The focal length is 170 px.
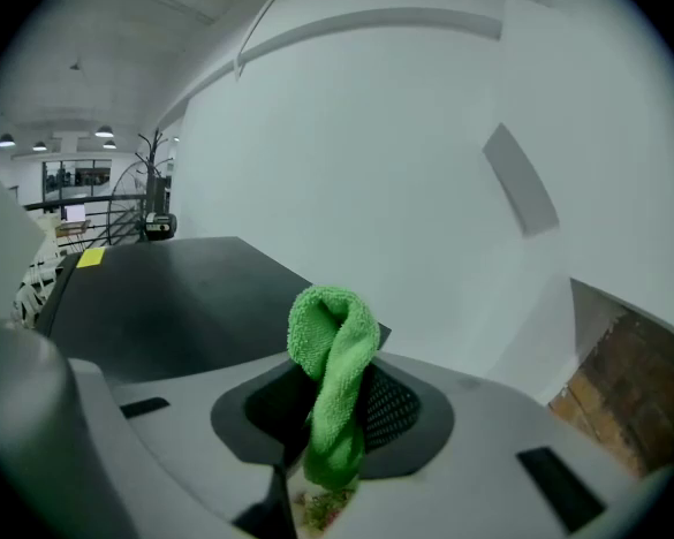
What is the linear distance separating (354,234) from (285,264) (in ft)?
1.01

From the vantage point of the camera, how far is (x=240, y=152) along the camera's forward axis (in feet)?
2.24

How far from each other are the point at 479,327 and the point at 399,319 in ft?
0.74

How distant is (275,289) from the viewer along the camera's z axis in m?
0.28

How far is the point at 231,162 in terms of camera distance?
2.384 feet

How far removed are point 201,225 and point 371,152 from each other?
1125mm

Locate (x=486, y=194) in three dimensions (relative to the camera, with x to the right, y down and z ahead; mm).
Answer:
(369, -187, 331)

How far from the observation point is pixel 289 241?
2.081ft

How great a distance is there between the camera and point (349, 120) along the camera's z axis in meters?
0.45

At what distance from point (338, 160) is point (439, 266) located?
16.91 inches

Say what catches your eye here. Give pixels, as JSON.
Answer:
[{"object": "green terry cloth", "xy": [334, 335]}]

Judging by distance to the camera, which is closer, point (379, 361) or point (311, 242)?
point (379, 361)

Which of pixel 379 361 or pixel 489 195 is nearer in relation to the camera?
pixel 379 361

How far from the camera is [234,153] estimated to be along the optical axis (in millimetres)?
705

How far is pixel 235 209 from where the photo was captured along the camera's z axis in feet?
2.49

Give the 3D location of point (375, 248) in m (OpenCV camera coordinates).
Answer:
(0.109, -0.061, 0.490)

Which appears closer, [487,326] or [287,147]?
[487,326]

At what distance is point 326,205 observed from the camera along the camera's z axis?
53.8 cm
